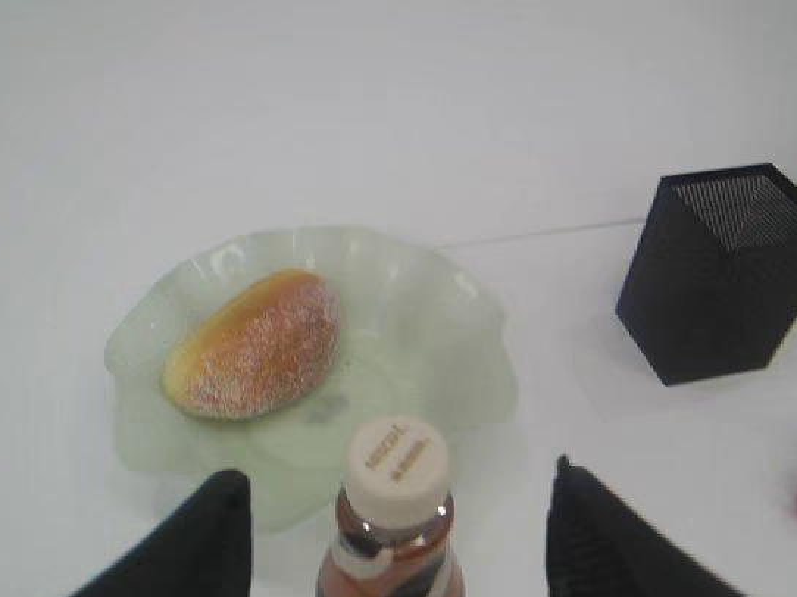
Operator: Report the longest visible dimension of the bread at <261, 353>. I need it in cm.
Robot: 10.7 cm
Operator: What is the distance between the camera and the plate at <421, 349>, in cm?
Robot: 44.1 cm
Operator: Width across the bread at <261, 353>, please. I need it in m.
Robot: 0.064 m
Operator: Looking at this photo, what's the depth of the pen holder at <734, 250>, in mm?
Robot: 378 mm
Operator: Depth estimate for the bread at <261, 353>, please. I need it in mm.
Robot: 384 mm
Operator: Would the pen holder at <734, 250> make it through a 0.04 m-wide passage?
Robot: nope
